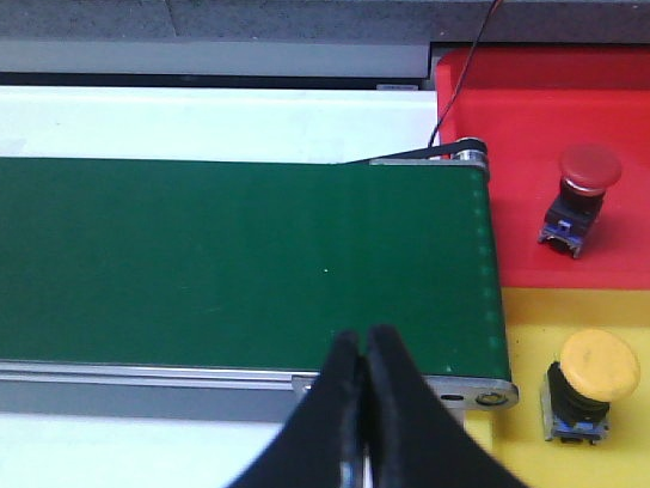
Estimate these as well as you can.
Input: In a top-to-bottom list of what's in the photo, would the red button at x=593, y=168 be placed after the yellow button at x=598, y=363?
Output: no
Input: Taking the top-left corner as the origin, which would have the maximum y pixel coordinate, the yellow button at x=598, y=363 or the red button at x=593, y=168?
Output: the yellow button
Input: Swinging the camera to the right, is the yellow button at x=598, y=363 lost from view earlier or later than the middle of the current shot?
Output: later
